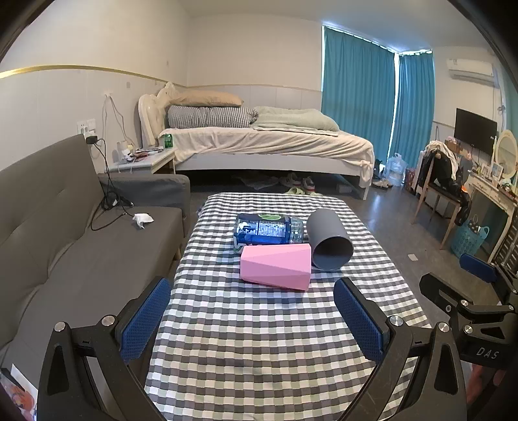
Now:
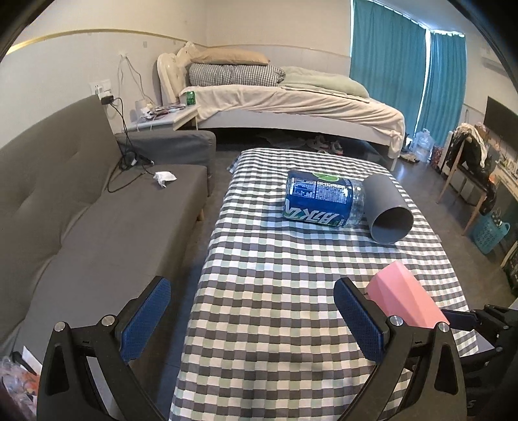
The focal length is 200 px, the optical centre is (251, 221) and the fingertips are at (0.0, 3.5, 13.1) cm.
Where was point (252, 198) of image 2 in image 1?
[211, 238]
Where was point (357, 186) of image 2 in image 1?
[296, 221]
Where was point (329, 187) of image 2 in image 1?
[269, 224]
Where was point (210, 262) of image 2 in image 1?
[174, 290]
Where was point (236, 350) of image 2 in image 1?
[190, 355]
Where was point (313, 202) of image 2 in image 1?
[256, 238]
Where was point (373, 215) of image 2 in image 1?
[313, 246]
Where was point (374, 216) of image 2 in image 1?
[314, 247]
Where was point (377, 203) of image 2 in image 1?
[317, 234]
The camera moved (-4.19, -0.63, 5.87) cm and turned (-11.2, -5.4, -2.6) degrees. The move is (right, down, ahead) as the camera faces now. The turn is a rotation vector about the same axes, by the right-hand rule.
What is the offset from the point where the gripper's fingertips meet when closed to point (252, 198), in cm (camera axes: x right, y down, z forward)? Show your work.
Same point in image 1: (211, 238)
Lens distortion: small
Without the rotation = (211, 238) rotated by (11.2, 5.4, 2.6) degrees = (230, 197)
Shift in x = 230 - 252 = -22 px
Pixels from centre = 230 - 251 = -21 px
Depth = (focal length * move right - pixels from centre * move ahead) / shift = (200 * (-4.19) - (-21) * 5.87) / (-22) = (-838 - (-123.27)) / (-22) = -714.73 / (-22) = 32.5 cm
Right of the camera ~ 0.2 cm
Down from the camera ~ -3.9 cm
Offset = (right, down, depth) - fingertips = (0.2, -3.9, 32.5) - (0.0, 3.5, 13.1) = (0.2, -7.4, 19.4) cm
Would the fingertips close on that exact spot? no
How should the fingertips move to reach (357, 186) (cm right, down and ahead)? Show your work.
Same point in image 1: (296, 221)
Lens distortion: too large to triangulate
Estimated depth ~ 24.3 cm
Right of the camera ~ 14.5 cm
Down from the camera ~ -4.9 cm
Offset = (right, down, depth) - fingertips = (14.5, -4.9, 24.3) - (0.0, 3.5, 13.1) = (14.5, -8.4, 11.2) cm
Would the fingertips close on that exact spot? no
